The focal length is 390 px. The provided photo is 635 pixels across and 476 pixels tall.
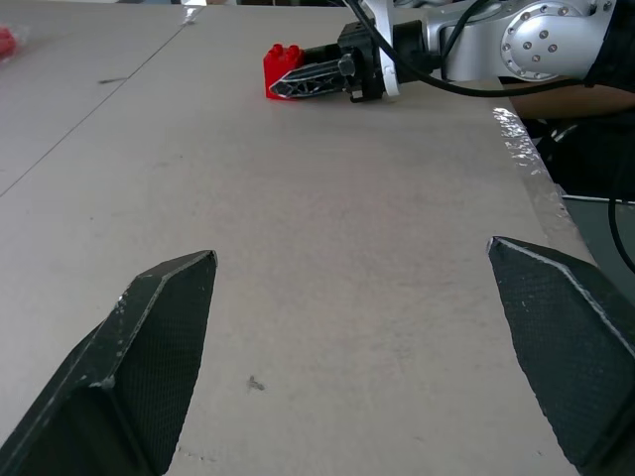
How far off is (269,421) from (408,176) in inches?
7.71

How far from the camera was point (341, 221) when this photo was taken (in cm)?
25.8

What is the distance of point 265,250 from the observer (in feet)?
0.794

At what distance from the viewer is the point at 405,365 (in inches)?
7.30

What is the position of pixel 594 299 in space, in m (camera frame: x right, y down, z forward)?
(0.047, 0.010, 0.065)

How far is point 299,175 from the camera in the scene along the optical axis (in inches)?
11.63

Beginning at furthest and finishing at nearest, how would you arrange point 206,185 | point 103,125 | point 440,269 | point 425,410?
point 103,125 > point 206,185 > point 440,269 > point 425,410

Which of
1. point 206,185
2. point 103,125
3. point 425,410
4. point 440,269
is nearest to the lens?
point 425,410

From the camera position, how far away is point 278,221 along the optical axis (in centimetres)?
26.0

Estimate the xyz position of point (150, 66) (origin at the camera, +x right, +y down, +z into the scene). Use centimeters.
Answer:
(-19.6, -20.3, 45.5)

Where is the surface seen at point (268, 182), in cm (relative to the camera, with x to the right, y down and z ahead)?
(-3.6, -4.2, 29.0)

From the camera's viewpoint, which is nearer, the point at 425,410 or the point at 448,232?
the point at 425,410

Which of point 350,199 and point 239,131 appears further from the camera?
point 239,131

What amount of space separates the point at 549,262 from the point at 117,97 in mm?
440

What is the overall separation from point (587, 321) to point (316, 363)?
0.455 ft

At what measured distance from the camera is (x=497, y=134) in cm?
32.7

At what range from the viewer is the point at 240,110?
1.209ft

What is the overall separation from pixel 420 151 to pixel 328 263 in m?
0.138

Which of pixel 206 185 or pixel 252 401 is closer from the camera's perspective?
pixel 252 401

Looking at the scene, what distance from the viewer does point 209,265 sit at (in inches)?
3.89

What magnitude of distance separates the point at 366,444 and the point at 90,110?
1.296ft

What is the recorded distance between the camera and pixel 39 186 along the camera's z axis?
0.300m
